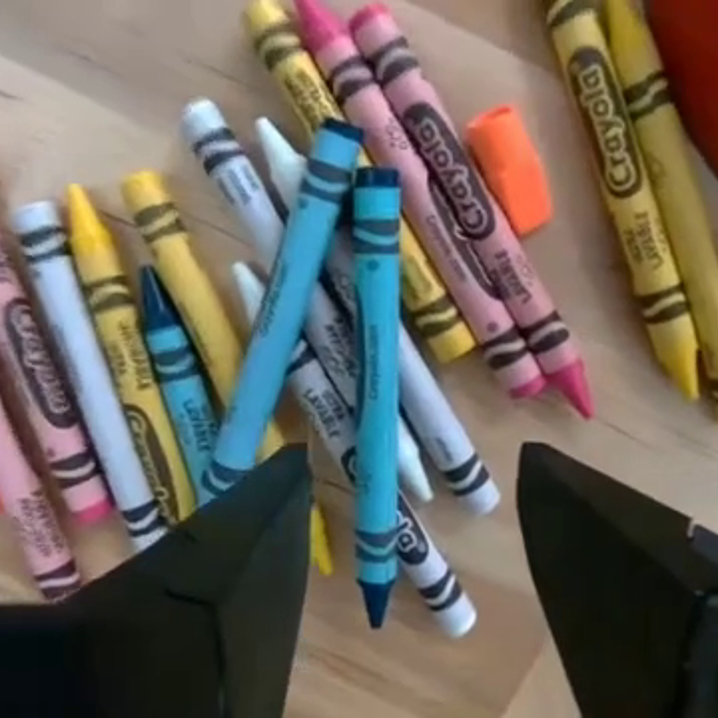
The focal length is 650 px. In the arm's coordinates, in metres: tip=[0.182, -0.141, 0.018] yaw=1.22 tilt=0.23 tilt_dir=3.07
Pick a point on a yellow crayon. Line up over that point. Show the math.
Yellow crayon: at (437, 320)
Where the gripper would land: (422, 430)
Error right in the picture ≈ 0.003 m
Error up in the picture ≈ 0.024 m
Picture right, in the arm's axes = (cos(yaw), sin(yaw)) = (cos(1.22), sin(1.22)) = (0.344, 0.939)
Picture up, in the arm's axes = (-sin(yaw), cos(yaw)) = (-0.939, 0.344)
Move = error right × picture right + error up × picture up = 0.003 × (0.344, 0.939) + 0.024 × (-0.939, 0.344) = (-0.022, 0.011) m
Target = tip + move = (0.182, -0.141) + (-0.022, 0.011) = (0.160, -0.130) m
Distance to move = √((-0.022)² + 0.011²) = 0.025 m
Lined up before moving (within 0.02 m)? 0.025 ≥ 0.02, so no
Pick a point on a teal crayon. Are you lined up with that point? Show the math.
Teal crayon: at (375, 208)
Where the gripper would land: (422, 430)
Error right in the picture ≈ -0.010 m
Error up in the picture ≈ 0.044 m
Picture right, in the arm's axes = (cos(yaw), sin(yaw)) = (cos(1.22), sin(1.22)) = (0.344, 0.939)
Picture up, in the arm's axes = (-sin(yaw), cos(yaw)) = (-0.939, 0.344)
Move = error right × picture right + error up × picture up = -0.010 × (0.344, 0.939) + 0.044 × (-0.939, 0.344) = (-0.045, 0.006) m
Target = tip + move = (0.182, -0.141) + (-0.045, 0.006) = (0.137, -0.135) m
Distance to move = √((-0.045)² + 0.006²) = 0.045 m
Lined up (within 0.02 m)? 0.045 ≥ 0.02, so no
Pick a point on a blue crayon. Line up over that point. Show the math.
Blue crayon: at (336, 150)
Where the gripper would land: (422, 430)
Error right in the picture ≈ -0.017 m
Error up in the picture ≈ 0.055 m
Picture right, in the arm's axes = (cos(yaw), sin(yaw)) = (cos(1.22), sin(1.22)) = (0.344, 0.939)
Picture up, in the arm's axes = (-sin(yaw), cos(yaw)) = (-0.939, 0.344)
Move = error right × picture right + error up × picture up = -0.017 × (0.344, 0.939) + 0.055 × (-0.939, 0.344) = (-0.057, 0.003) m
Target = tip + move = (0.182, -0.141) + (-0.057, 0.003) = (0.125, -0.138) m
Distance to move = √((-0.057)² + 0.003²) = 0.057 m
Lined up before moving (within 0.02 m)? 0.057 ≥ 0.02, so no
